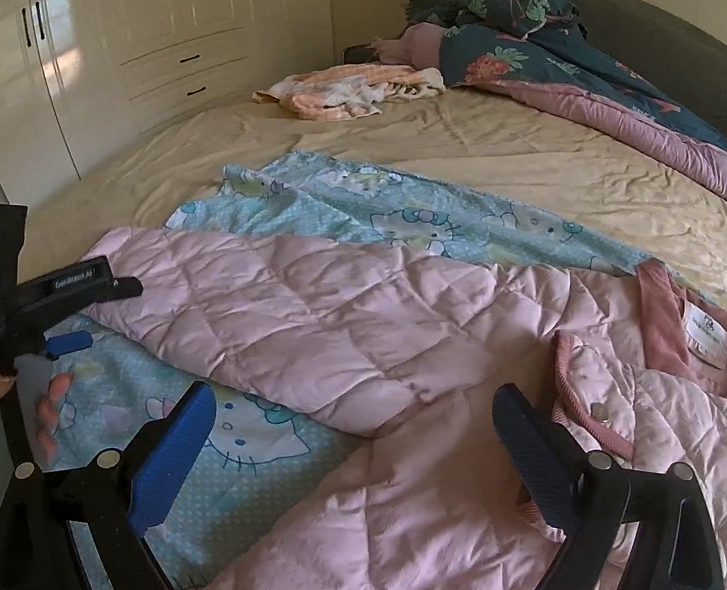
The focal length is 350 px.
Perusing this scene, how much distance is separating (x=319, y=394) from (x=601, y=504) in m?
0.183

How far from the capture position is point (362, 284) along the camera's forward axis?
11.18 inches

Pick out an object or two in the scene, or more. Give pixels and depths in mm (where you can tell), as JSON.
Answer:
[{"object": "pink quilted jacket", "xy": [413, 485], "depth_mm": 175}, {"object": "light blue cartoon-print sheet", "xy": [245, 462], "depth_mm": 205}, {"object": "peach-and-white garment", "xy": [351, 91], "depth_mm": 762}, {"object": "beige bed", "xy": [470, 147], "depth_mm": 578}, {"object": "grey headboard", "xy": [667, 35]}, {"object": "darker pink collar", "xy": [667, 327]}]

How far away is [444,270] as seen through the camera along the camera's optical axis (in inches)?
11.43

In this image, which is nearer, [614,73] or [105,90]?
[614,73]

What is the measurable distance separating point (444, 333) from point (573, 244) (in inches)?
9.24

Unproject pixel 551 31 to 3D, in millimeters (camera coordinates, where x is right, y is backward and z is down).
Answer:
(678, -818, -932)

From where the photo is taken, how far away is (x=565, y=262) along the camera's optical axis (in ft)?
1.060

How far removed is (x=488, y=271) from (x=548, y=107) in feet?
2.722

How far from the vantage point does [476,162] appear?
52.5cm

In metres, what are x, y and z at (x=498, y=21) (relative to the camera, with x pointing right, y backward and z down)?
(0.486, -0.859, -0.960)

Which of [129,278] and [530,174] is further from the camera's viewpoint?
[530,174]

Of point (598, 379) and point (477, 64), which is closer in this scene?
point (598, 379)

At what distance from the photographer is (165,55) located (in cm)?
124.0

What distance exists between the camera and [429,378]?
0.221 m

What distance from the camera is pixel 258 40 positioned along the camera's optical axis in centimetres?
161.5

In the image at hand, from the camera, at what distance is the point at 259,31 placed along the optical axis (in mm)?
1577

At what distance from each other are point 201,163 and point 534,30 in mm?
1143
